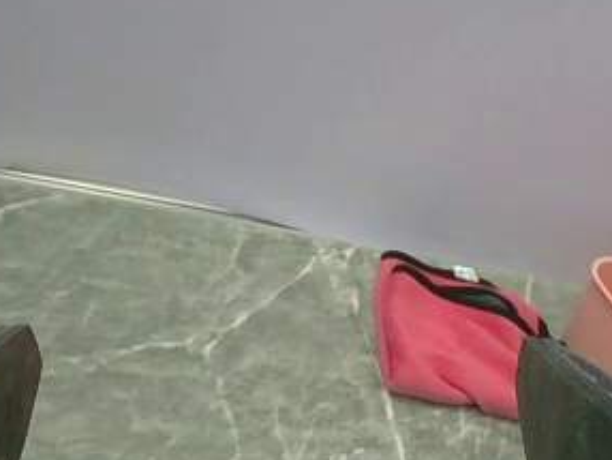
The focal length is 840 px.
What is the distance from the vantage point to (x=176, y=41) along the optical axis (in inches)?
26.41

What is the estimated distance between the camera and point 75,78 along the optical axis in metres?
0.691

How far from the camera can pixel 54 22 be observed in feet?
2.161

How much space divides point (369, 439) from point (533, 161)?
0.968 ft

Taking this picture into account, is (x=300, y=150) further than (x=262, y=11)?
Yes

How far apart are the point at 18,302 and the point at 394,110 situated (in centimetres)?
34.0

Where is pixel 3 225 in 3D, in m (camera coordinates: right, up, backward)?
(-0.248, 0.003, -0.687)

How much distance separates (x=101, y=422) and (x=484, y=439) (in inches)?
11.31

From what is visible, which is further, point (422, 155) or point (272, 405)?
point (422, 155)

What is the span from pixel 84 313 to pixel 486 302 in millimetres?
338

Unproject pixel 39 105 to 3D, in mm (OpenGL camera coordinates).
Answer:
(-224, 104, -708)

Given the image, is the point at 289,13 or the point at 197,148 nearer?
the point at 289,13

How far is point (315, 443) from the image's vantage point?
59.7 centimetres

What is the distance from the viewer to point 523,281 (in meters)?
0.804

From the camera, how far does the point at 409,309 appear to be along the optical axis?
69.4 cm

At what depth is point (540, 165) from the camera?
745 mm

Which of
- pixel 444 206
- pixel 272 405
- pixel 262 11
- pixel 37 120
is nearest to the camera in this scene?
pixel 272 405

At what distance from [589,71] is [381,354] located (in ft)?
0.939

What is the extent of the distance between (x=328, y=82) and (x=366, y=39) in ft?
0.162

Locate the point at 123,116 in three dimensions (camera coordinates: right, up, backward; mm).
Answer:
(-155, 96, -715)

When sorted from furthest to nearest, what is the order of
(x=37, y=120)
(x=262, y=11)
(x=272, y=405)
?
(x=37, y=120) → (x=262, y=11) → (x=272, y=405)

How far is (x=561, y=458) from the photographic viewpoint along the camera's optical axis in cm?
12.2

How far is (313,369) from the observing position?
650 millimetres
